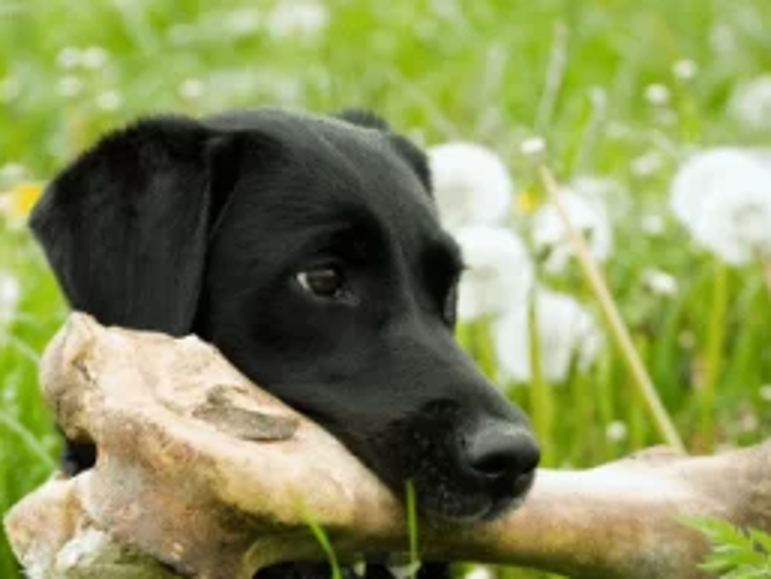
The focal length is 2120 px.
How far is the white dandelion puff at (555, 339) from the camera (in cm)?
389.3
